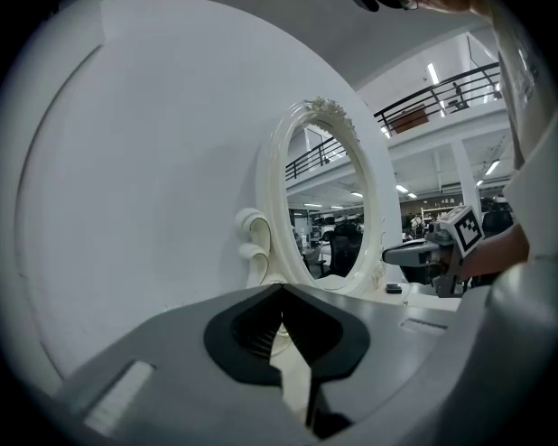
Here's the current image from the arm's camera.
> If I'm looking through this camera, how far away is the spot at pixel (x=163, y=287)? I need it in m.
About 0.200 metres.
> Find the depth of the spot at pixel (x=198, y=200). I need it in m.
Its depth is about 0.242 metres.
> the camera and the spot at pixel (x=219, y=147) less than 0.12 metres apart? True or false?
False.
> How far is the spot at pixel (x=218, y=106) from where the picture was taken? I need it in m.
0.259 metres or so.
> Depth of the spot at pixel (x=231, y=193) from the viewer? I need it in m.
I'd estimate 0.273 metres.
